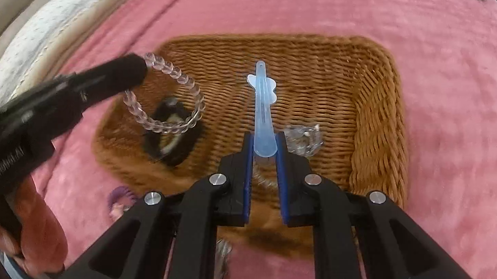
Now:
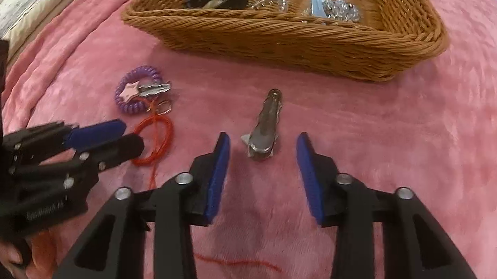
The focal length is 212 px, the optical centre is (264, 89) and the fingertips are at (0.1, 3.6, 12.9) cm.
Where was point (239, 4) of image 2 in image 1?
[187, 146]
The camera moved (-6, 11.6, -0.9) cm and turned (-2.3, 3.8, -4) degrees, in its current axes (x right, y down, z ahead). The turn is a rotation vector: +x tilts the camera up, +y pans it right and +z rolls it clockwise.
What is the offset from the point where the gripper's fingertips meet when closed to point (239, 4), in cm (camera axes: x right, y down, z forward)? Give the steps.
Match in image 1: (187, 146)
Lens distortion: small
Without the rotation = (187, 146) rotated by (2.3, -3.8, 4) degrees = (168, 132)
Shift in y = 132 - 4 = 128 px
Pixels from centre = 132 - 89 = 43 px
Depth = (focal length * move down - pixels from centre * move ahead) / shift = (212 * 11.6 - 43 * (-0.9)) / 128 = (2459.2 - (-38.7)) / 128 = 2497.9 / 128 = 19.5 cm
Right of the camera: about -2.5 cm
Down from the camera: about -8.3 cm
Offset = (right, down, depth) - fingertips = (-2.5, -8.3, 19.5) - (0.1, 3.6, 12.9) = (-2.6, -11.9, 6.6) cm
Would closing now pinch that exact spot? no
